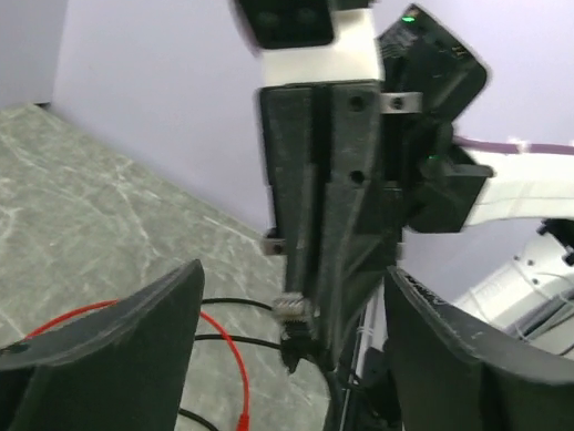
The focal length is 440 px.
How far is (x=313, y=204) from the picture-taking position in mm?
189

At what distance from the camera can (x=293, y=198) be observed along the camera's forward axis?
0.19 meters

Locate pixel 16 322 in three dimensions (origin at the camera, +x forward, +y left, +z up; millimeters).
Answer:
(491, 300, -119)

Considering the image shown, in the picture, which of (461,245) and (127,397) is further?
(461,245)

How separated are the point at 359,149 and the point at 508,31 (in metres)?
0.56

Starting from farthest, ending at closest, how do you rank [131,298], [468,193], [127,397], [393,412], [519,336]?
[519,336] > [393,412] > [468,193] > [131,298] > [127,397]

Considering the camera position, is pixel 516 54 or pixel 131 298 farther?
pixel 516 54

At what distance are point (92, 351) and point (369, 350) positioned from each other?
0.66 metres

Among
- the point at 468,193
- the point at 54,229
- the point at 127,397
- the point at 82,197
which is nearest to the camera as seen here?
the point at 127,397

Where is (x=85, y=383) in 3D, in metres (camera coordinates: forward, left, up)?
(0.075, 0.034, -0.029)

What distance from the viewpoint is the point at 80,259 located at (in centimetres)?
59.7

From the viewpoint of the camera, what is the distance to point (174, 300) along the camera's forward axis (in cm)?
12.1

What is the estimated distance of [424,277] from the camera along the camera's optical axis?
836 mm

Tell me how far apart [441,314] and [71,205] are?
67.5 centimetres

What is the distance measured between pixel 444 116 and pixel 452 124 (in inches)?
0.60

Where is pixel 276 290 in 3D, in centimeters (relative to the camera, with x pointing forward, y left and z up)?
(71.5, 1.7, -12.4)

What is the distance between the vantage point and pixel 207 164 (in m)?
0.84

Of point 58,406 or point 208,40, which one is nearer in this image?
point 58,406

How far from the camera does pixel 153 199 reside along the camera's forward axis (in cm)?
76.3

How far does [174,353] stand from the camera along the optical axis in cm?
12.1

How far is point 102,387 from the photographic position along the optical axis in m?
0.08

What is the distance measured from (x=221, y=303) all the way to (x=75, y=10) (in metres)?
0.57
